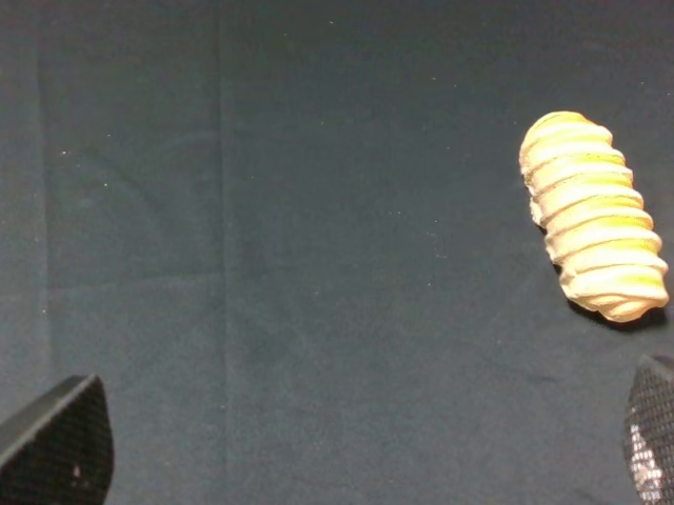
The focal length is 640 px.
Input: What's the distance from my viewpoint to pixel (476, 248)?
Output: About 40.5 cm.
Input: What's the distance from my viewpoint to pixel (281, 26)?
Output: About 49.5 cm.
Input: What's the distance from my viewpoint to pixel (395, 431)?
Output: About 34.3 cm.
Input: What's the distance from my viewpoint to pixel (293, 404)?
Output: About 34.7 cm.
